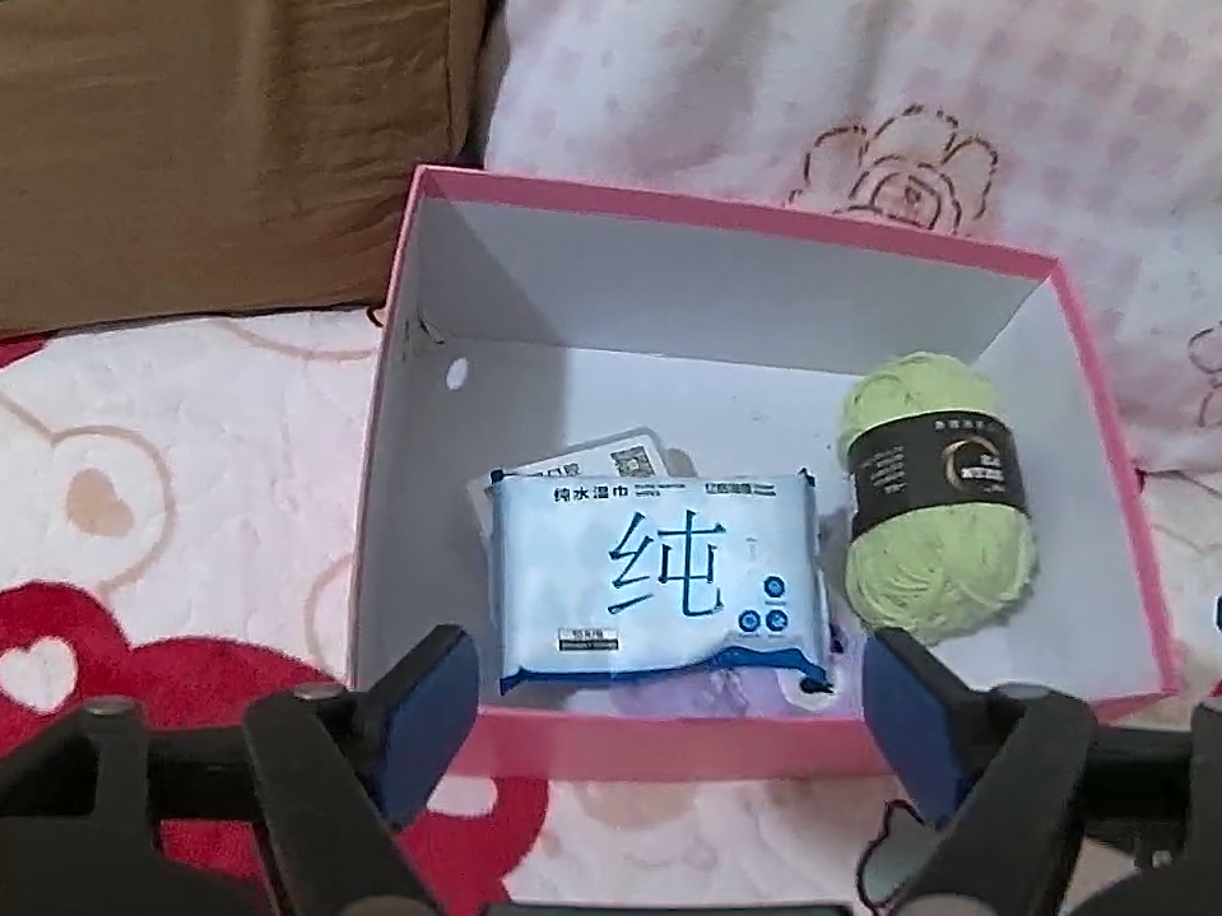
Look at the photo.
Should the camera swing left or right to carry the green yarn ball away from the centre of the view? Left
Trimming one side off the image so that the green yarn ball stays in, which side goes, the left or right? Left
